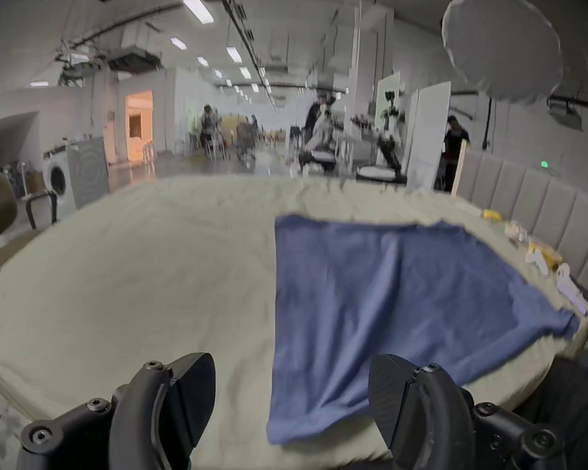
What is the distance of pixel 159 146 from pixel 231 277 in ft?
24.738

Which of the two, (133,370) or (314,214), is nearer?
(133,370)

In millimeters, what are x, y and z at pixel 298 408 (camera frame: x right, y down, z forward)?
(5, 157, 164)

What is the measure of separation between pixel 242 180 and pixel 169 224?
51.2cm

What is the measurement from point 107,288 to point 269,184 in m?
0.729

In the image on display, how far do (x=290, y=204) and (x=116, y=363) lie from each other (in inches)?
23.71

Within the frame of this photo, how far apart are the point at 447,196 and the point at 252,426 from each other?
1482 millimetres

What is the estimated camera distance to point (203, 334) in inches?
9.39

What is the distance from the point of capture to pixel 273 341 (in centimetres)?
24.0

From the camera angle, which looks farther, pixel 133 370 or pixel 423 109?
pixel 423 109

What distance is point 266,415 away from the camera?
0.160 meters

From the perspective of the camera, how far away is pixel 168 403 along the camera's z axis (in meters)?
0.055

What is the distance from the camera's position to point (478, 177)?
1.026 meters

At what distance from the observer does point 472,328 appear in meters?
0.257

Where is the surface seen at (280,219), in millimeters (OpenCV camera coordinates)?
(-31, -36, 518)

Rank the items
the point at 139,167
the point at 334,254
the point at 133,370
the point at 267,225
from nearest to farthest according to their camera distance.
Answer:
the point at 133,370, the point at 334,254, the point at 267,225, the point at 139,167

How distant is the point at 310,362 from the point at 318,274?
6.40 inches

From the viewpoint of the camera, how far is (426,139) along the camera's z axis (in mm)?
2797

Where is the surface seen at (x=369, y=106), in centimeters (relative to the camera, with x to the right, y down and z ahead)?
(197.5, -346.7, 520.0)

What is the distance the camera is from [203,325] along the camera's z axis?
0.824 feet

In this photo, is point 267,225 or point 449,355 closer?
point 449,355

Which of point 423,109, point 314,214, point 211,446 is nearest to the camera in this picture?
point 211,446

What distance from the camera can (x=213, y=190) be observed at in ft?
2.686
